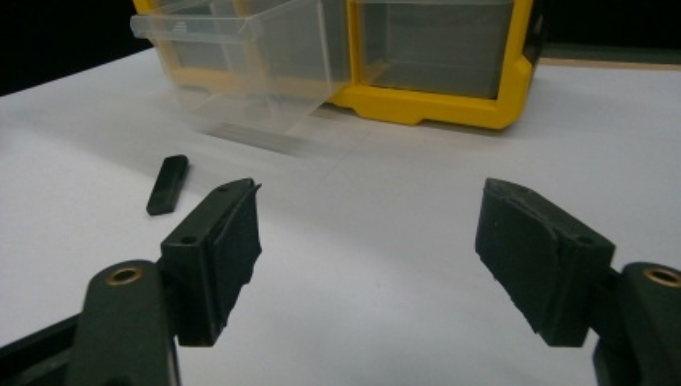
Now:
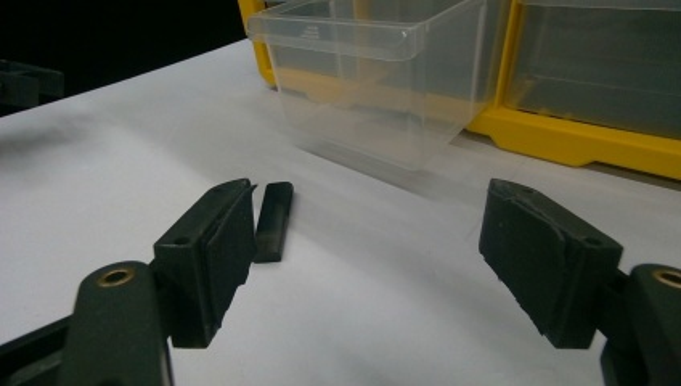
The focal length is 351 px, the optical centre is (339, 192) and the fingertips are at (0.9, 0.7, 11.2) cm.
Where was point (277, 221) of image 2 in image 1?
[171, 183]
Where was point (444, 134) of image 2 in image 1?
[308, 108]
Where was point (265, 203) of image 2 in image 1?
[162, 171]
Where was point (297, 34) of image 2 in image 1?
[171, 29]
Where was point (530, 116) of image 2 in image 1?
[379, 90]
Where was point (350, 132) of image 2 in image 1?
[239, 114]
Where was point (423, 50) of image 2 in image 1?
[262, 35]
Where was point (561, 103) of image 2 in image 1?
[405, 79]
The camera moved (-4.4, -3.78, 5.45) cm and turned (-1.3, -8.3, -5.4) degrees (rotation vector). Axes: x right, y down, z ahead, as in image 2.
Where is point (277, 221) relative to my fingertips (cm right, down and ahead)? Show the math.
Same point in image 1: (171, 183)
Lens distortion: small
With the camera's turn undone = (171, 183) rotated by (1.3, 8.3, 5.4) degrees = (231, 163)
Parallax in y = 163 - 221 = -58 px
Pixels from centre = 163 - 192 = -29 px
Depth = (focal length * move down - pixels from centre * move ahead) / parallax = (351 * (-3.78) - (-29) * 5.45) / (-58) = (-1326.78 - (-158.05)) / (-58) = -1168.73 / (-58) = 20.2 cm
Right of the camera = (x - centre x) * depth / focal length = (277 - 339) * 20.2 / 351 = -3.6 cm
Down from the camera = (y - centre y) * depth / focal length = (221 - 192) * 20.2 / 351 = 1.7 cm
From the fingertips = (right, down, depth) - fingertips = (-3.6, 1.7, 20.2) - (0.9, 0.7, 11.2) = (-4.5, 1.0, 9.0) cm
Between the fingers? no
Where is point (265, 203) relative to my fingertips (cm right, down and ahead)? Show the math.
Same point in image 1: (162, 171)
Lens distortion: small
With the camera's turn undone = (162, 171) rotated by (1.3, 8.3, 5.4) degrees = (224, 151)
Parallax in y = 151 - 203 = -52 px
Pixels from centre = 151 - 192 = -41 px
Depth = (focal length * move down - pixels from centre * move ahead) / parallax = (351 * (-3.78) - (-41) * 5.45) / (-52) = (-1326.78 - (-223.45)) / (-52) = -1103.33 / (-52) = 21.2 cm
Right of the camera = (x - centre x) * depth / focal length = (265 - 339) * 21.2 / 351 = -4.5 cm
Down from the camera = (y - centre y) * depth / focal length = (203 - 192) * 21.2 / 351 = 0.7 cm
From the fingertips = (right, down, depth) - fingertips = (-4.5, 0.7, 21.2) - (0.9, 0.7, 11.2) = (-5.4, 0.0, 10.0) cm
Between the fingers? no
